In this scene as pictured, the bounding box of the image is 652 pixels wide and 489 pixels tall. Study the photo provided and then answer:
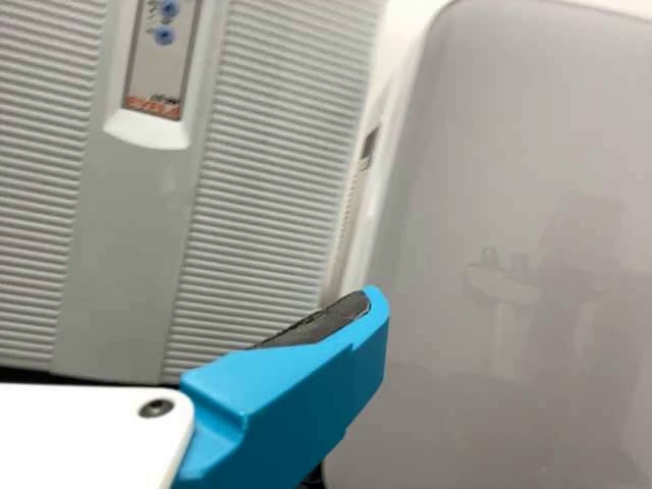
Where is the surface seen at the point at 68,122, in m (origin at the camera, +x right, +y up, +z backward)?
(-0.190, 0.089, -0.330)

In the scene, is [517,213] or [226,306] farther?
[226,306]

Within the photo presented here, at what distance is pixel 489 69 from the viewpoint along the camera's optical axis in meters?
0.262

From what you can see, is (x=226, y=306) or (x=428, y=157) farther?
(x=226, y=306)

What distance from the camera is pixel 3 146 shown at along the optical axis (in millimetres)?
328

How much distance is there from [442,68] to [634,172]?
0.428 feet

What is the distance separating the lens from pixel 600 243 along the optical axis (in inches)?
10.93

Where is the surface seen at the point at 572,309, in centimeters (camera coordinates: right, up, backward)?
(15.7, -4.2, -28.7)

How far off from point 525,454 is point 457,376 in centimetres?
7.6

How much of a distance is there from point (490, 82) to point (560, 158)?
62mm

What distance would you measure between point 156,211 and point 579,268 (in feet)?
1.004

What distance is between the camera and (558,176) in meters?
0.271

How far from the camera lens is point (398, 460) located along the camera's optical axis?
1.032ft

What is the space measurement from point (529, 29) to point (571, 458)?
0.925 ft

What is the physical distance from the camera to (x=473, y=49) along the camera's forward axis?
26.0 cm

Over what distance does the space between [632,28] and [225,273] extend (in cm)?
32.5

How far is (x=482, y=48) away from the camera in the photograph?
0.260 meters

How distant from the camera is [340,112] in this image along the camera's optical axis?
360 millimetres

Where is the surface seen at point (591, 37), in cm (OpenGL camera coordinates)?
(15.1, 11.8, -25.6)

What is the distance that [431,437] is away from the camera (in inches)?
12.19

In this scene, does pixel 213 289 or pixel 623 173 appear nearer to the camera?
pixel 623 173
